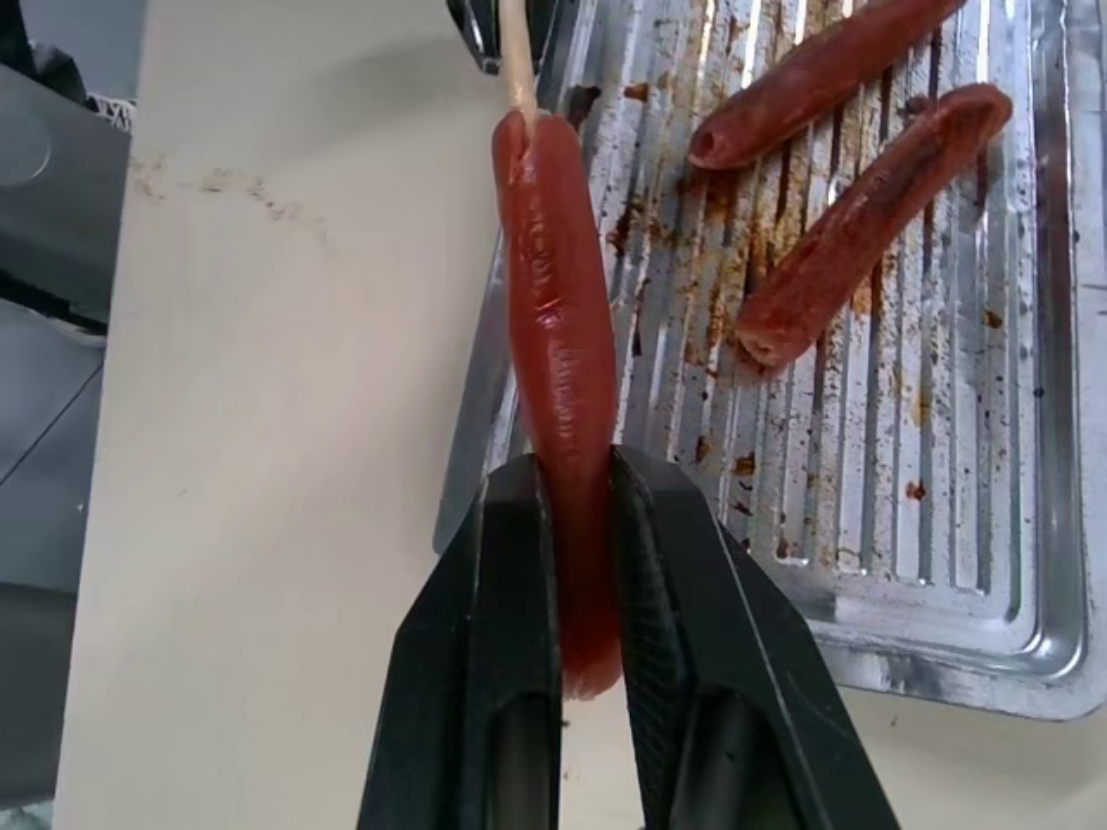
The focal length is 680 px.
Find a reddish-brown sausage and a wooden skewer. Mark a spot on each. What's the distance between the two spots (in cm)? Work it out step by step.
Reddish-brown sausage: pixel (563, 341), depth: about 9.3 cm
Wooden skewer: pixel (516, 64), depth: about 10.8 cm
Gap across the image: about 4.6 cm
Depth gap = 10.8 - 9.3 = 1.5 cm
Distance = sqrt(gap across the image^2 + depth gap^2) = sqrt(4.6^2 + 1.5^2) = 4.8 cm
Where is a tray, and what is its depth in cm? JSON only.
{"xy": [902, 476], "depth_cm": 15.8}
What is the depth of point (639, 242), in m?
0.169
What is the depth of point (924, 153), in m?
0.161
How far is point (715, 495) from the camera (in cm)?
15.6
